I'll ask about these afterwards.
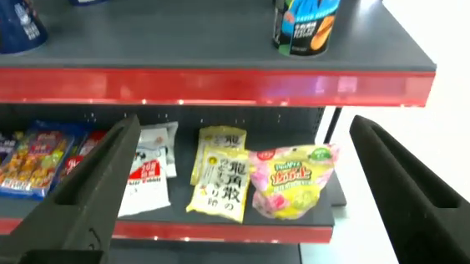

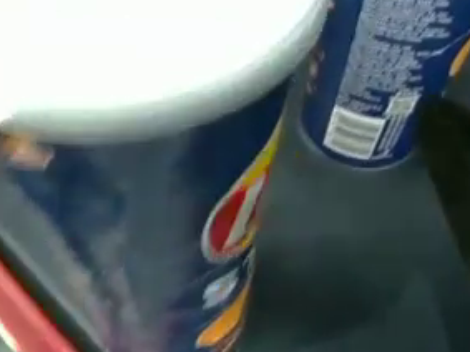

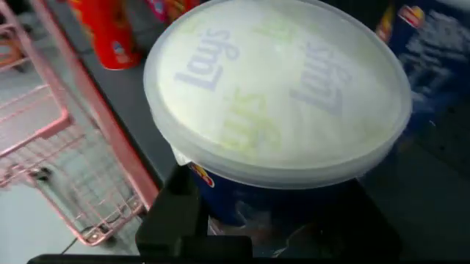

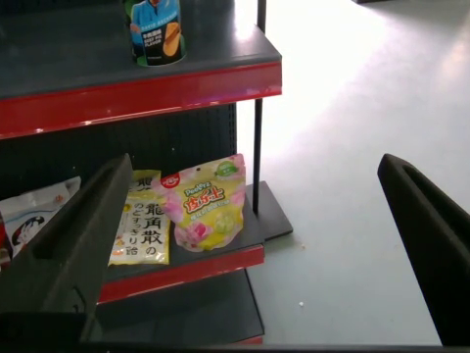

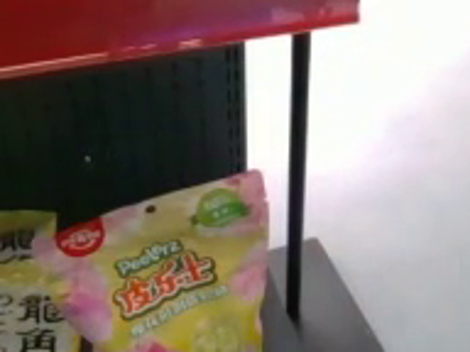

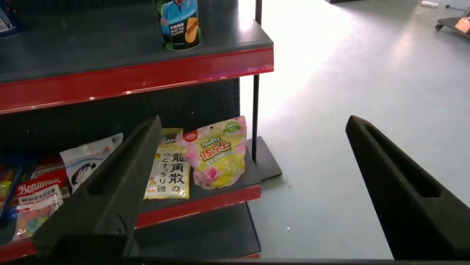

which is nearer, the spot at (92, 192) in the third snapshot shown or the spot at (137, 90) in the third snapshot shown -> the spot at (137, 90) in the third snapshot shown
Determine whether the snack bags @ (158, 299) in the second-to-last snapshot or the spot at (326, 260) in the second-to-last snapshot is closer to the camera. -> the snack bags @ (158, 299) in the second-to-last snapshot
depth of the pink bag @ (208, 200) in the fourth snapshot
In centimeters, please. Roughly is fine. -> approx. 64 centimetres
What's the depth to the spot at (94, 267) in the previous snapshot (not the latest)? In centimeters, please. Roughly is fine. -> approx. 60 centimetres
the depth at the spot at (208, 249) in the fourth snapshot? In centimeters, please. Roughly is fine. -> approx. 70 centimetres
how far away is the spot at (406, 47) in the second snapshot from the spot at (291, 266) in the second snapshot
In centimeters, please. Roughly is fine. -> approx. 11 centimetres
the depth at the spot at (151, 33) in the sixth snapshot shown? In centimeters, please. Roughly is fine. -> approx. 44 centimetres
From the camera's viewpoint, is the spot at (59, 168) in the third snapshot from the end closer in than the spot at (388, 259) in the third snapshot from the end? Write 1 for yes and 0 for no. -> 1
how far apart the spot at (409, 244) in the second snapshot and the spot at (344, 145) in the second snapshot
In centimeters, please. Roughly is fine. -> approx. 6 centimetres
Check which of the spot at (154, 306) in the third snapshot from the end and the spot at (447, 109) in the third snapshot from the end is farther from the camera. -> the spot at (447, 109) in the third snapshot from the end
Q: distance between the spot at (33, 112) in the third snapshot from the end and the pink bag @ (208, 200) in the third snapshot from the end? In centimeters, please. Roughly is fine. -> approx. 36 centimetres
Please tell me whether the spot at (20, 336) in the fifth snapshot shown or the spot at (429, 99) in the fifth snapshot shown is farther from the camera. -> the spot at (429, 99) in the fifth snapshot shown
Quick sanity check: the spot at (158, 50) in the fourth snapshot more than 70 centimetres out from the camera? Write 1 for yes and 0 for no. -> 0
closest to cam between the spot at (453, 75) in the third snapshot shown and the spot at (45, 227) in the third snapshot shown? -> the spot at (453, 75) in the third snapshot shown
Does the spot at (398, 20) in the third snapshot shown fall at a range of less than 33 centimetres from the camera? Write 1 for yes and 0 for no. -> 1
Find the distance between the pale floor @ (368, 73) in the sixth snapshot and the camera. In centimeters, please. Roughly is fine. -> approx. 228 centimetres
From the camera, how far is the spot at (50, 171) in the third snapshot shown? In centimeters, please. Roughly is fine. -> approx. 133 centimetres
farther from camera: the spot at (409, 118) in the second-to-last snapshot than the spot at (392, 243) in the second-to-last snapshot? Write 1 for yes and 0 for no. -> 1
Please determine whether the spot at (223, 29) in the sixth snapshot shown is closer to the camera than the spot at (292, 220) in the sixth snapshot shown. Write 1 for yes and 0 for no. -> 1
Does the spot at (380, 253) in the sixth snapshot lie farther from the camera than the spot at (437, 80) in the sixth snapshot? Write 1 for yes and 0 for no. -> 0
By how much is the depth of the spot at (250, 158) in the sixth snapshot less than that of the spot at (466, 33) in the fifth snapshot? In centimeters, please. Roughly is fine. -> 153 centimetres
